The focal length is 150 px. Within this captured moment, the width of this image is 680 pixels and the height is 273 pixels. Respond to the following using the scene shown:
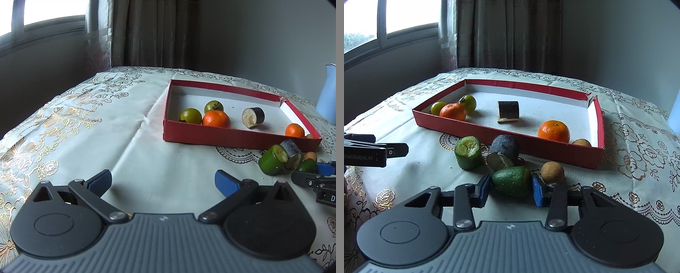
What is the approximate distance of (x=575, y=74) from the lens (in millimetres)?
1086

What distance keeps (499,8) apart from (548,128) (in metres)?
0.855

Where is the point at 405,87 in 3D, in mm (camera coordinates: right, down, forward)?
(-600, -305, 725)

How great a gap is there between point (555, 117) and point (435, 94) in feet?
1.091

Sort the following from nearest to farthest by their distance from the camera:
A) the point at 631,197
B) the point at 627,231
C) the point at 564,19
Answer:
1. the point at 627,231
2. the point at 631,197
3. the point at 564,19

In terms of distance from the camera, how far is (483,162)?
0.194 m

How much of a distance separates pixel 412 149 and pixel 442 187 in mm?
99

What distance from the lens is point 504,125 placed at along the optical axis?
257mm

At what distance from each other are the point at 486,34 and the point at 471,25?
99 mm

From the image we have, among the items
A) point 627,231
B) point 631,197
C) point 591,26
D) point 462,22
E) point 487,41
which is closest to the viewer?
point 627,231

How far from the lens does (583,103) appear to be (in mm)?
307

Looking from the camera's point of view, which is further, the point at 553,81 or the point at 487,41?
the point at 487,41

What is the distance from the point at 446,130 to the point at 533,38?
1036 mm

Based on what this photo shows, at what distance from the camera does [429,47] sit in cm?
70.0

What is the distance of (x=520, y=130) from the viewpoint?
24.8 centimetres

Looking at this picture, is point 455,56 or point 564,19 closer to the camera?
point 455,56

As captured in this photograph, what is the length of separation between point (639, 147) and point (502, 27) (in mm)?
878

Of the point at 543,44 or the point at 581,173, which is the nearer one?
the point at 581,173

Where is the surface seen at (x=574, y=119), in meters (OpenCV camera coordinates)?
(0.121, -0.038, 0.274)

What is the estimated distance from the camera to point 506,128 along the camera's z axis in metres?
0.250

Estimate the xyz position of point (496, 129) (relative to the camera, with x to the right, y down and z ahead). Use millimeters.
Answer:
(-17, -13, 190)

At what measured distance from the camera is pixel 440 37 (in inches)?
26.59

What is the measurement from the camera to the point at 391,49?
0.566 meters
